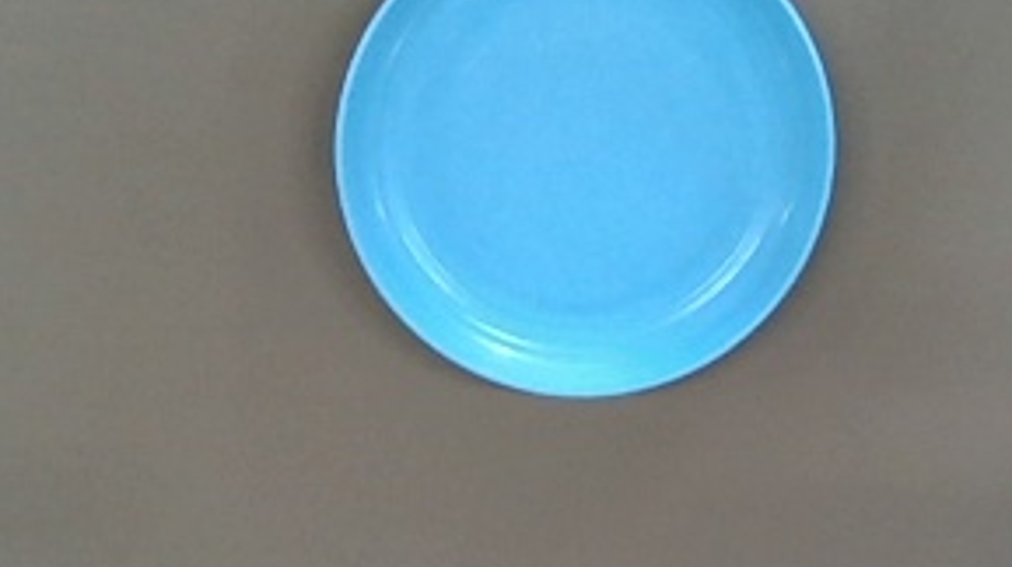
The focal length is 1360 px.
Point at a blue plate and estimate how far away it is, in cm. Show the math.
Position in the image: (583, 113)
Opposite edges: (337, 147), (831, 147)
Span in pixels = 831 − 337 = 494 px
True span ≈ 19.9 cm
Distance = focal length × true span / span in pixels = 1360 × 19.9 / 494 = 54.8 cm
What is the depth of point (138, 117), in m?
0.561
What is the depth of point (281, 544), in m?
0.611
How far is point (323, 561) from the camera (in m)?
0.613
